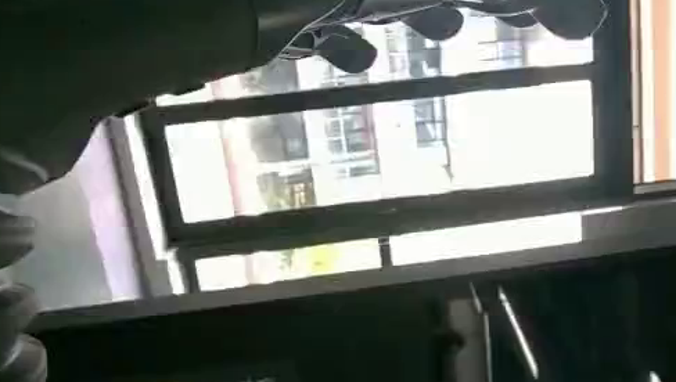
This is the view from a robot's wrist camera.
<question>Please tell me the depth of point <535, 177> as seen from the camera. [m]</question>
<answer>Estimated at 2.68 m.</answer>
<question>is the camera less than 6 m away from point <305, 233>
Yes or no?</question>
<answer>yes</answer>
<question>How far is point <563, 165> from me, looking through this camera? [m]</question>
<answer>2.64 m from the camera.</answer>
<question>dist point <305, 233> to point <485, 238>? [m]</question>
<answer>About 0.85 m apart.</answer>
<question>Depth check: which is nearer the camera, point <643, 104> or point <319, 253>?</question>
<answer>Going with point <643, 104>.</answer>
